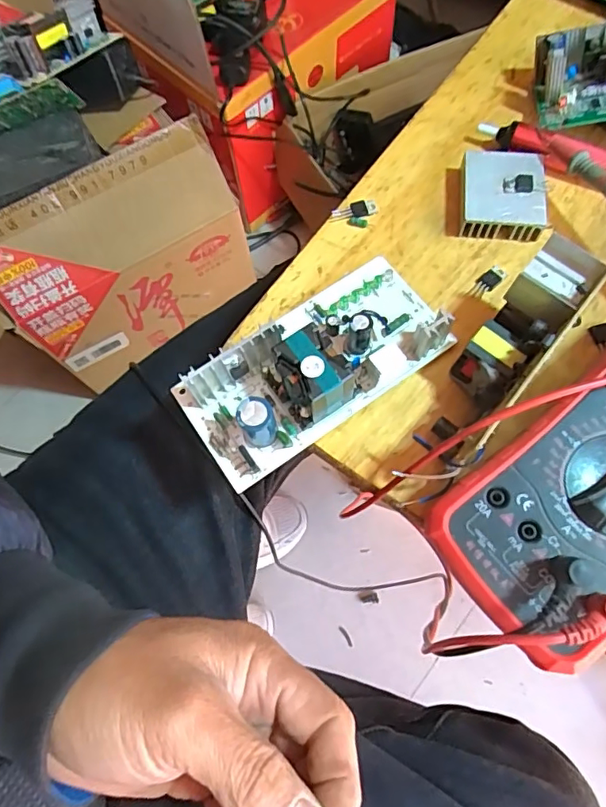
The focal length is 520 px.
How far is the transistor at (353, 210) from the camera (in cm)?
33.2
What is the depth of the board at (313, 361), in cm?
27.7
